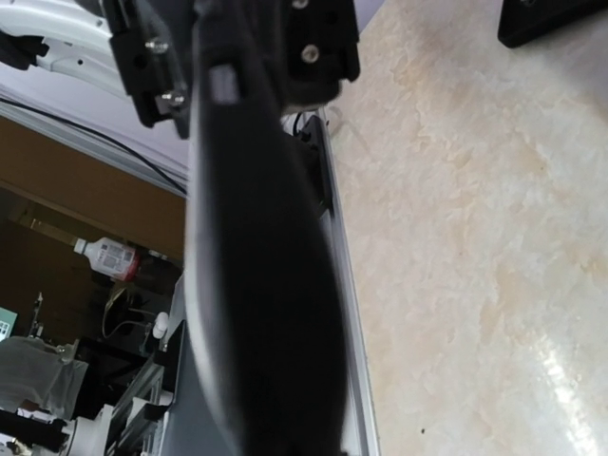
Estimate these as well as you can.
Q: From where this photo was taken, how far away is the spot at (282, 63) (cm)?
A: approx. 12.3 centimeters
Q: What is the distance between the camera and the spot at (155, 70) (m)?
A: approx. 0.191 meters
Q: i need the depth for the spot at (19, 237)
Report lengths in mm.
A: approx. 4104 millimeters
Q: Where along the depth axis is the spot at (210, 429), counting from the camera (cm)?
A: approx. 55.1 centimeters
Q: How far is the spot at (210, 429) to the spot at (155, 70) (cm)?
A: approx. 47.6 centimeters
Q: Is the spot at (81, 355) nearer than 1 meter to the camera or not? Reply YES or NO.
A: NO
